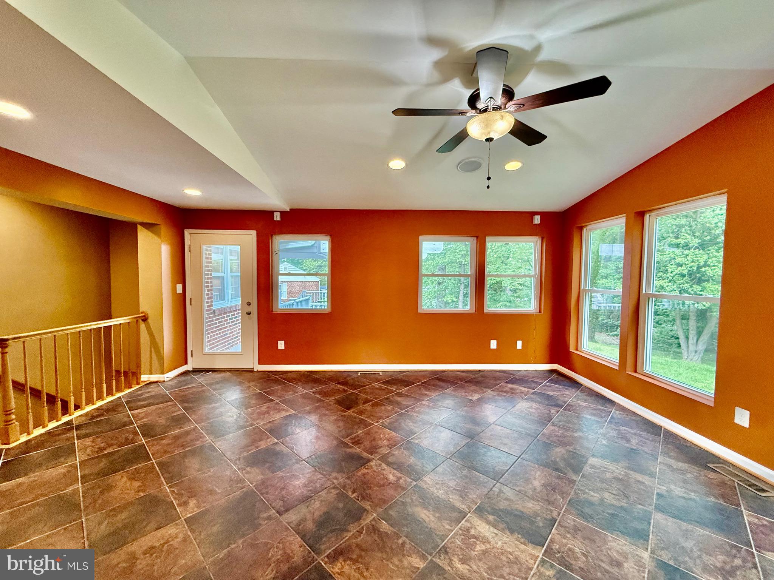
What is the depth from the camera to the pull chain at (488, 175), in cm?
207.5
